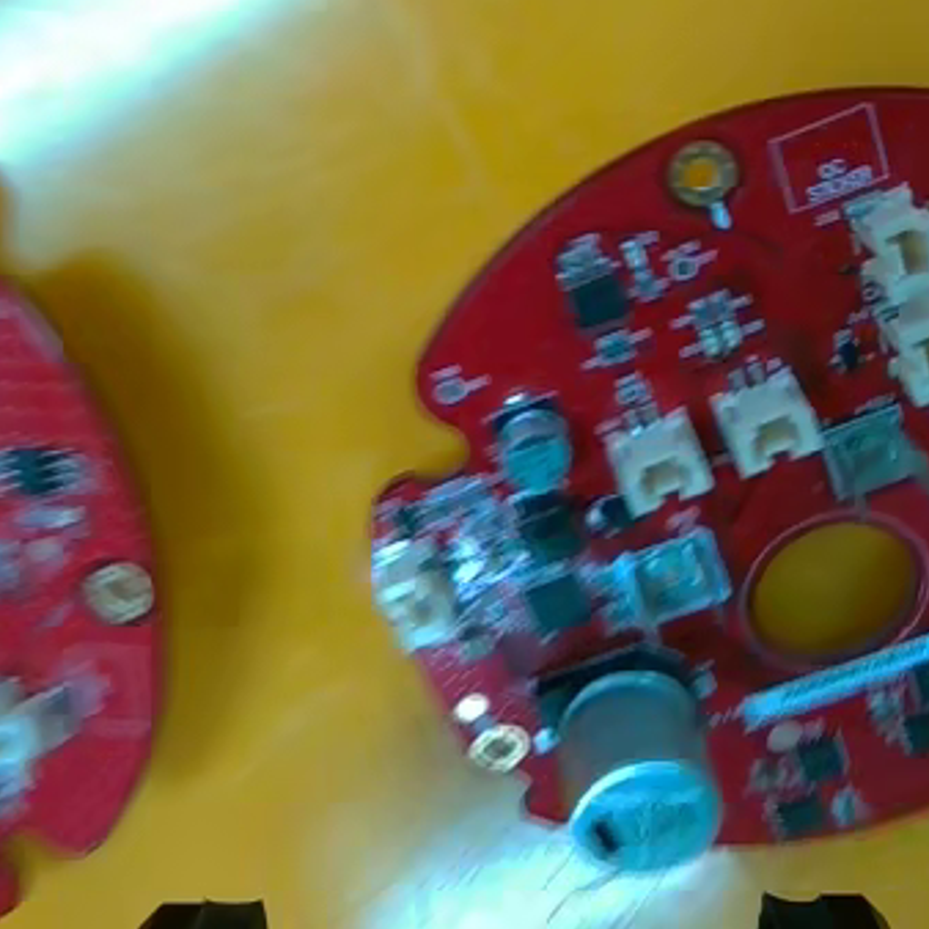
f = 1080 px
What is the distance between the camera and the silver cylinder at (x=636, y=770), in inches? A rough figure will do. Say it as you would aloud.
four inches
Can you tell whether the silver cylinder at (x=636, y=770) is broader than 1.2 inches? Return a boolean.
false
Give me the range from the camera to the circuit board at (x=655, y=386). Report lengths in inches. A rough figure will do. Say it as you would aloud.
four inches
